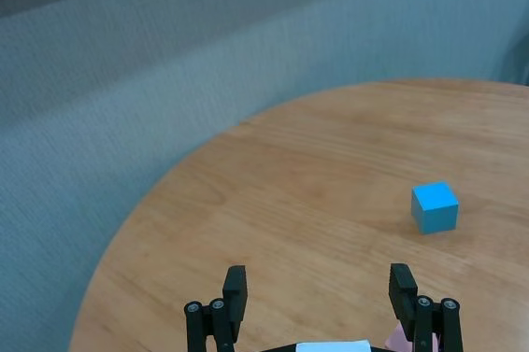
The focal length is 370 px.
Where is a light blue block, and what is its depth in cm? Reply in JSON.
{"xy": [435, 204], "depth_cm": 30.6}
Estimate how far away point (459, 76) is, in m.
0.936
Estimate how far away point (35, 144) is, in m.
0.375
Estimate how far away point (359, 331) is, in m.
0.263
